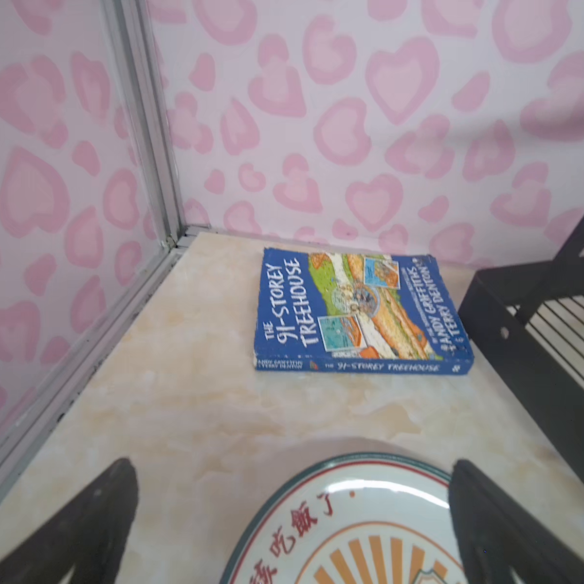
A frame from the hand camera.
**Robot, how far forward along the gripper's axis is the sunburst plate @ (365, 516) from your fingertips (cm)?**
6.6

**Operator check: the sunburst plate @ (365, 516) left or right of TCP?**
right

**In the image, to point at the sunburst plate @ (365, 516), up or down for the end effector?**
down

